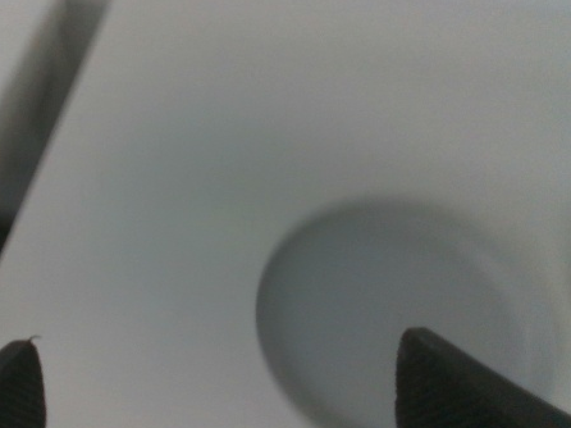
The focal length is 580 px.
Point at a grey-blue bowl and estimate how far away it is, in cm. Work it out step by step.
Position in the image: (383, 314)
Opposite edges: (272, 371), (515, 267)
Size in the image = √((515 − 272)² + (371 − 267)²) = 264 px
True size ≈ 18.1 cm
Distance = focal length × true size / size in the image = 580 × 18.1 / 264 = 39.8 cm
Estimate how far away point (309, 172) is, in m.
0.432
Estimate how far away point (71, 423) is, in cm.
34.8
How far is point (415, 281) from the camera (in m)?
0.389
